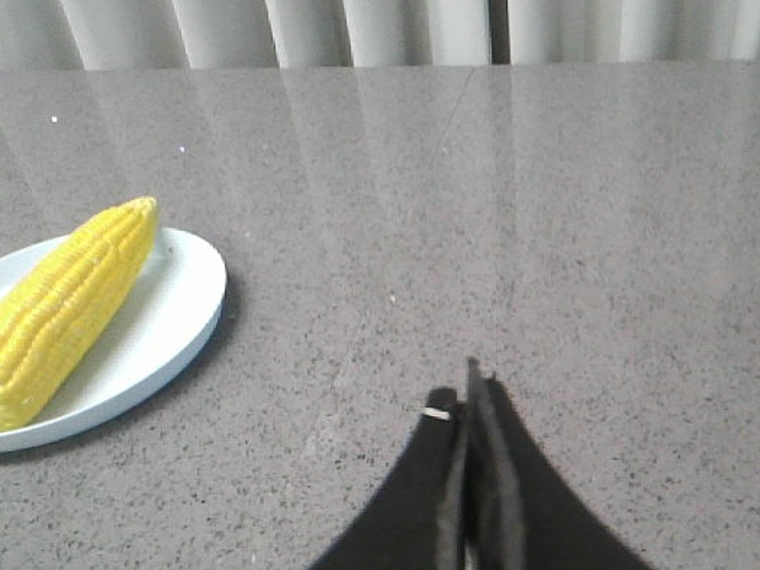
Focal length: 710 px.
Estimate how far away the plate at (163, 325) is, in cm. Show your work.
Actual span ≈ 14.4 cm
Opposite edges: (60, 439), (212, 248)
Apparent span = sqrt((212 - 60)^2 + (439 - 248)^2) = 244 px
Distance from the camera = focal length * actual span / apparent span = 710 * 14.4 / 244 = 41.9 cm
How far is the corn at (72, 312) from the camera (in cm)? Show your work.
Actual span ≈ 5.0 cm
Opposite edges: (27, 276), (98, 333)
Apparent span = sqrt((98 - 27)^2 + (333 - 276)^2) = 91 px
Distance from the camera = focal length * actual span / apparent span = 710 * 5.0 / 91 = 39.0 cm
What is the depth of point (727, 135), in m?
0.579
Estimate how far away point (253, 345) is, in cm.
40.2
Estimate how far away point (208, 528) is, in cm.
30.4
